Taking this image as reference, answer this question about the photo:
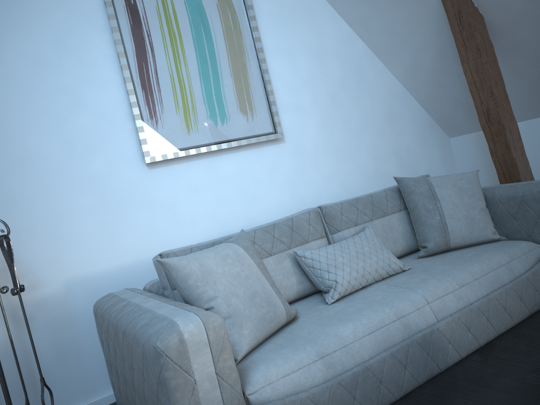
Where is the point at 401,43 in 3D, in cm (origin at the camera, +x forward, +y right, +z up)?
(348, 98, 118)

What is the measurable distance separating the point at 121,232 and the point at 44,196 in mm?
438

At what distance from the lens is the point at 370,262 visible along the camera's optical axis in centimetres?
234

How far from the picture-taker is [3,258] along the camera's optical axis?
2.32 metres

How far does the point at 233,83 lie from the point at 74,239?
1363mm

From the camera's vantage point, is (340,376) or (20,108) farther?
(20,108)

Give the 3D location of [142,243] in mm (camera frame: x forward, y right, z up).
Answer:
(2671, -730, -236)

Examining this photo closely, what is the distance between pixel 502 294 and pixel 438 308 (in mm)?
408

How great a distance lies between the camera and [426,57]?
3.48 metres

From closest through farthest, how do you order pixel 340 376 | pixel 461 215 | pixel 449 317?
pixel 340 376 < pixel 449 317 < pixel 461 215

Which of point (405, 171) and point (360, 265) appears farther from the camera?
point (405, 171)

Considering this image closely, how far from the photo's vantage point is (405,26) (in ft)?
10.9

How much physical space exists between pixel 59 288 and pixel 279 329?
123 cm

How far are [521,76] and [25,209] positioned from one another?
321 centimetres

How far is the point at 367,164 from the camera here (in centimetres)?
358

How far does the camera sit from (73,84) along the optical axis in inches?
100

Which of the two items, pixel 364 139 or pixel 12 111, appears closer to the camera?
pixel 12 111

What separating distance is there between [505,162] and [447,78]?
847 millimetres

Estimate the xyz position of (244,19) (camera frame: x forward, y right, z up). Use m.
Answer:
(3.09, -0.17, 1.21)

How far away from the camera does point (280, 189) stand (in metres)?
3.17

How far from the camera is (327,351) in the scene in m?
1.78

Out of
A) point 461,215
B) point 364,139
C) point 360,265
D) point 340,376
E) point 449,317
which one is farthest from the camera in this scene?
point 364,139

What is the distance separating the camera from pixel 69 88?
8.32 ft
